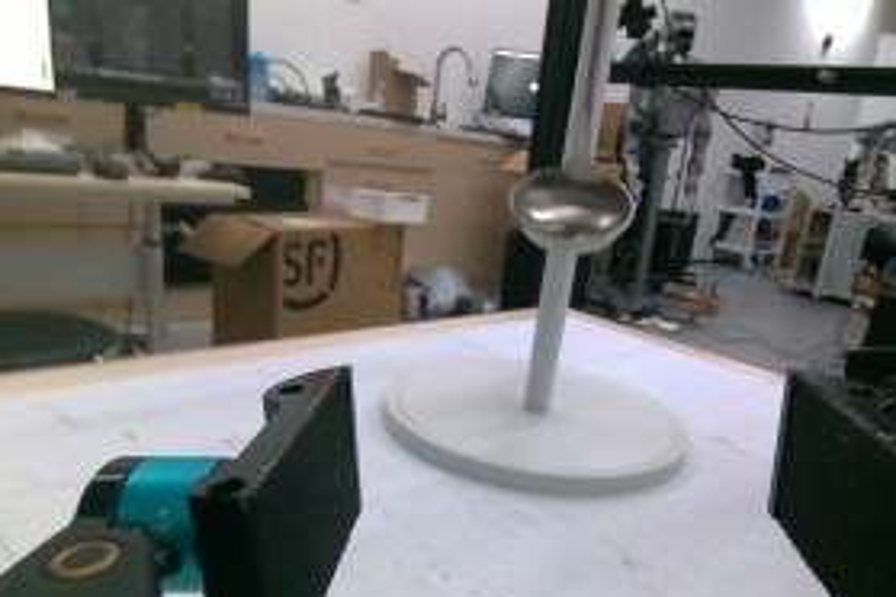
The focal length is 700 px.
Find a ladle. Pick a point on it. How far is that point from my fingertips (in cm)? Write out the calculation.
Where the fingertips would meet: at (560, 431), depth ≈ 11.4 cm
Ladle: at (570, 203), depth ≈ 41.7 cm
Ahead = object depth - fingertip depth = 41.7 - 11.4 = 30.3 cm
Right of the fingertips ≈ 3.1 cm
Down from the fingertips ≈ -11.6 cm
Total distance = √(ahead² + right² + down²) = √(30.3² + 3.1² + (-11.6)²) = 32.6 cm
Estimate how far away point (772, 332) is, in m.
3.534
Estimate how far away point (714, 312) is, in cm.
378.7
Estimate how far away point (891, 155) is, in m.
3.798
